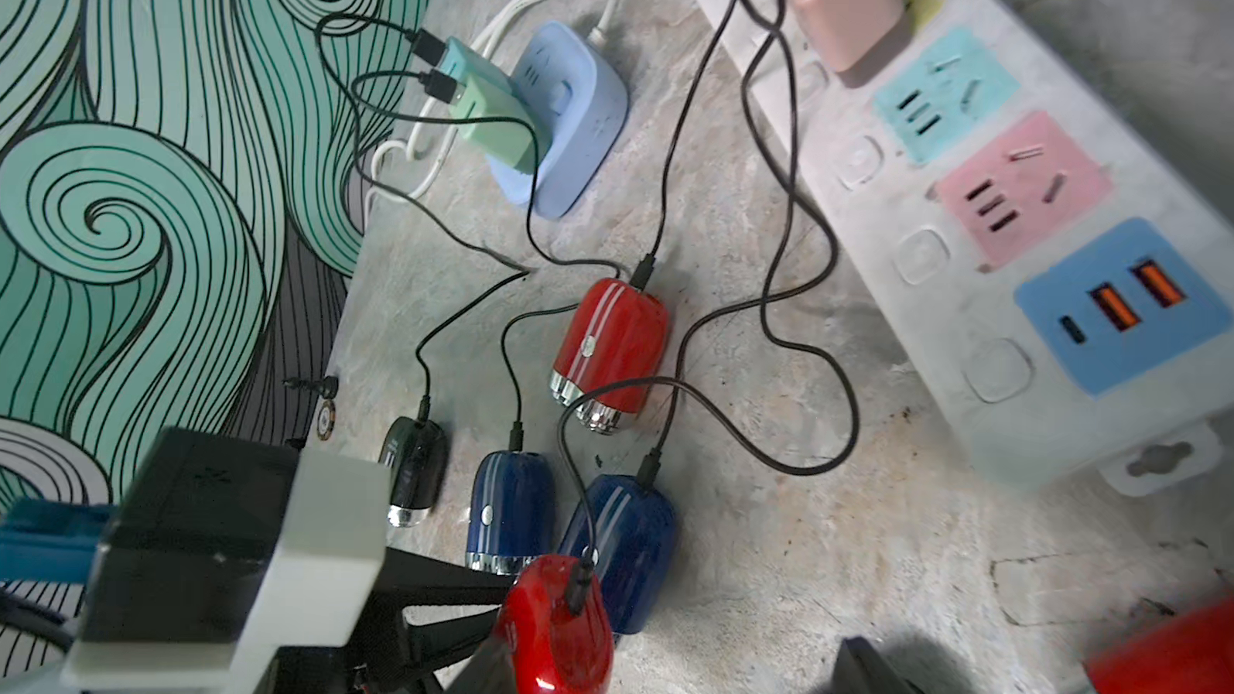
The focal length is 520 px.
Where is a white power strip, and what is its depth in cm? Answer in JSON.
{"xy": [1076, 371], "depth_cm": 14.1}
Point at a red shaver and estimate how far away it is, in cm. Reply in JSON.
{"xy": [560, 642], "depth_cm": 17.3}
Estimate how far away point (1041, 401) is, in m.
0.144
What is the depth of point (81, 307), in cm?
47.1
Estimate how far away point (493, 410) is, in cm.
35.6
